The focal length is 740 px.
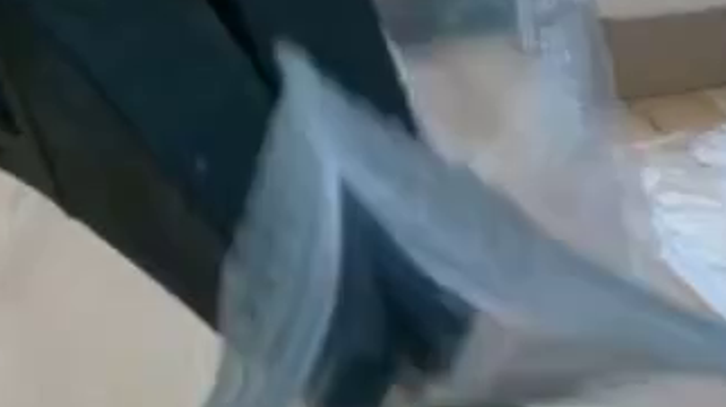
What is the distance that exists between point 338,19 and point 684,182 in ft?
1.161

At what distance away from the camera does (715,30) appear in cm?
42.3

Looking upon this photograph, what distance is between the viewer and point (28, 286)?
317 millimetres

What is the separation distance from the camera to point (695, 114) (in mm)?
419

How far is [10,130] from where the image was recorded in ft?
0.226

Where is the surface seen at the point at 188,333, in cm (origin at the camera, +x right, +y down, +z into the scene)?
(-7.0, 5.3, 29.1)

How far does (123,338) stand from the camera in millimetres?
290

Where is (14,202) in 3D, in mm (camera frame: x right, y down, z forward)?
(-175, 0, 368)

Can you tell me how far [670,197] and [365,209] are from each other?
0.344 m

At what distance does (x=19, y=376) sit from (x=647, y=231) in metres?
0.272

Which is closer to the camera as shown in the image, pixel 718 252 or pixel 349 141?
pixel 349 141

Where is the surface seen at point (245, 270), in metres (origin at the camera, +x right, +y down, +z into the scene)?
(-0.008, 0.005, 0.049)

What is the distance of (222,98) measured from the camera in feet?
0.155

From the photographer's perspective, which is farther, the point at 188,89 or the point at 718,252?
the point at 718,252

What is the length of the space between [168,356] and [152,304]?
0.032 metres

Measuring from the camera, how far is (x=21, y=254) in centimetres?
33.5

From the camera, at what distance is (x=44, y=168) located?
6.7 cm

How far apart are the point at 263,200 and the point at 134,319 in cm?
27.1

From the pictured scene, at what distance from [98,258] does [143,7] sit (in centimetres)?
30.4

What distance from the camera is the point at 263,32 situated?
49 mm

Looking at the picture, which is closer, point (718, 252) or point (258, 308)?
point (258, 308)
